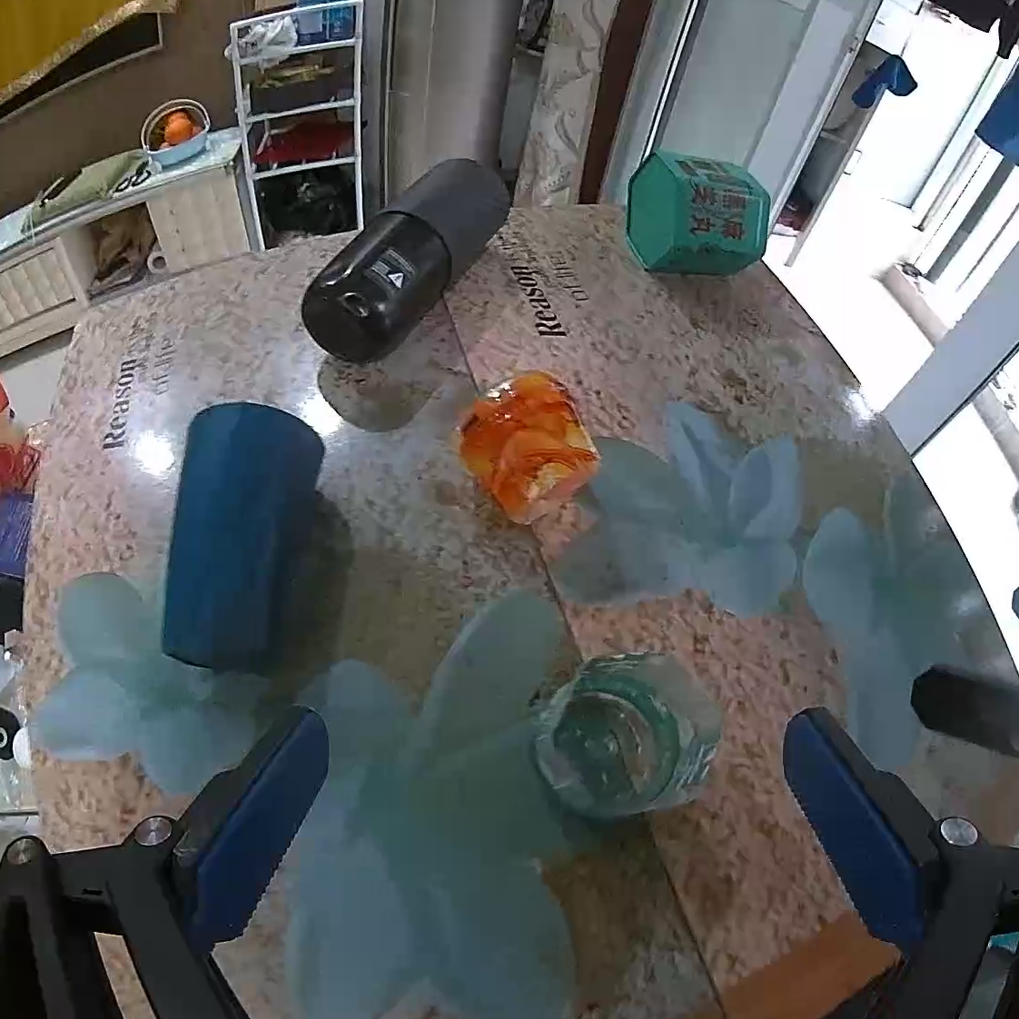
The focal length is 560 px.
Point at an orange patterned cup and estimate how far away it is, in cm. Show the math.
Location: (531, 447)
Opposite edges: (474, 477), (580, 416)
Apparent size = √((580 - 474)² + (477 - 416)²) = 122 px
Real size ≈ 6.2 cm
Depth = focal length · real size / apparent size = 560 · 6.2 / 122 = 28.5 cm
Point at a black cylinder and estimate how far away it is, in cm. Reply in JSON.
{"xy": [404, 261], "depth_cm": 30.5}
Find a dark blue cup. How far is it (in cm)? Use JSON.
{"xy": [241, 533], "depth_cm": 21.7}
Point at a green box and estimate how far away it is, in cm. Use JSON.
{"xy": [699, 215], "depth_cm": 37.2}
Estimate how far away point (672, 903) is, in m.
0.234
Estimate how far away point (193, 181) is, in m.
0.994
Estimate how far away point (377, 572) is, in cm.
28.4
